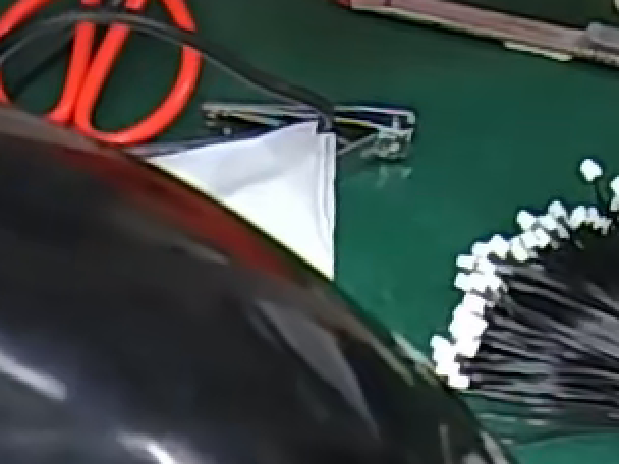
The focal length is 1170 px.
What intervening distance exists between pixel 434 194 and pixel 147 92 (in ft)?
0.366

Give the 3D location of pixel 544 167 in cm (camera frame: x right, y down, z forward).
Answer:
(8.3, -2.3, 41.2)

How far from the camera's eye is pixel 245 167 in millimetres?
404

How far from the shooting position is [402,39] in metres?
0.454

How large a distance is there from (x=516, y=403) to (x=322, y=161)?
4.11 inches

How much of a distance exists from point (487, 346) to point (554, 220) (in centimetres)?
5.3

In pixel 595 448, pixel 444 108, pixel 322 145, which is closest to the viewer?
pixel 595 448

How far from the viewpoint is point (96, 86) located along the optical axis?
43.1cm

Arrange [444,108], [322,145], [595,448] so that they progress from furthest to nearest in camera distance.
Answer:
[444,108], [322,145], [595,448]

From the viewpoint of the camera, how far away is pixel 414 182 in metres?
0.413

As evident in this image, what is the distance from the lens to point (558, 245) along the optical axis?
0.367 metres

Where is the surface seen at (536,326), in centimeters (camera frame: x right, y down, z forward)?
(6.9, 2.9, 35.2)

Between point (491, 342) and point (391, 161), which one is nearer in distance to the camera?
point (491, 342)

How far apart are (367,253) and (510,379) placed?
70 millimetres

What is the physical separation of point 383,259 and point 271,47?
104 millimetres

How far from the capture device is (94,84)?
43.1 centimetres

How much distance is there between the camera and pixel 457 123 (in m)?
0.428

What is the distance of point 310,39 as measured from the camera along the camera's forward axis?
0.450 metres

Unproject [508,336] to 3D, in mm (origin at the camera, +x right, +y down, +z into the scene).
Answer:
(60, 32, 352)

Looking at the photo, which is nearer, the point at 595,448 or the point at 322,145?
the point at 595,448

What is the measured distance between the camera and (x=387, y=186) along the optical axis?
0.412m

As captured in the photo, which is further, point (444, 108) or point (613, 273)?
point (444, 108)

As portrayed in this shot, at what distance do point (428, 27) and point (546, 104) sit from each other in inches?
2.28
